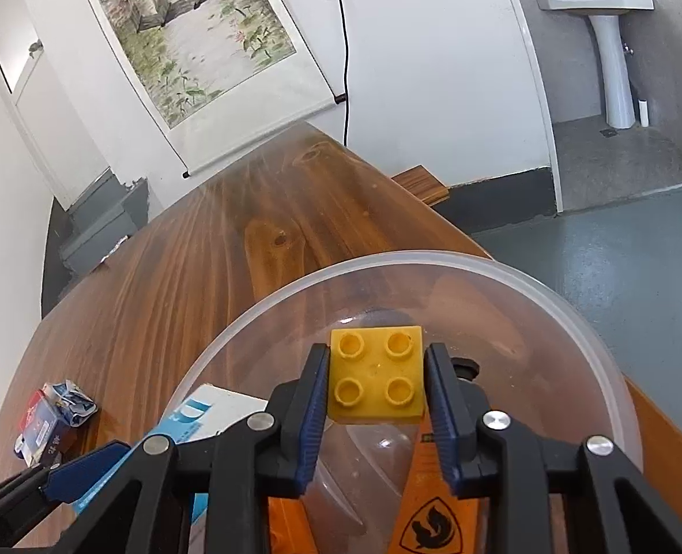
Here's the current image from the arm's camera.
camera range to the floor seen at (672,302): 0.709 m
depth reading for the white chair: not visible
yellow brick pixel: (375,375)
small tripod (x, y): not visible
